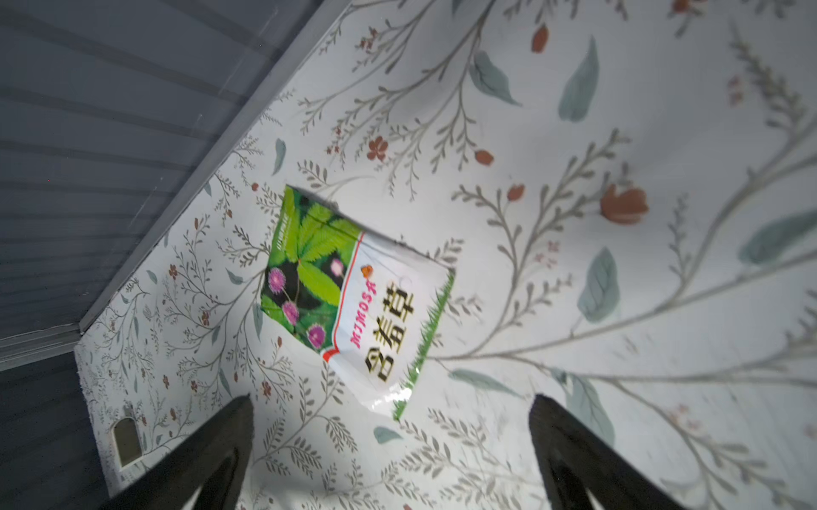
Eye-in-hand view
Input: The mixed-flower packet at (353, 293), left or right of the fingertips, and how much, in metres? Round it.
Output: left 0.03 m
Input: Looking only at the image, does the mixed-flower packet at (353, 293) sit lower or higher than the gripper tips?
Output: higher
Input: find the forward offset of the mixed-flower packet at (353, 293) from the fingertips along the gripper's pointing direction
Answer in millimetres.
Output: around 100 mm
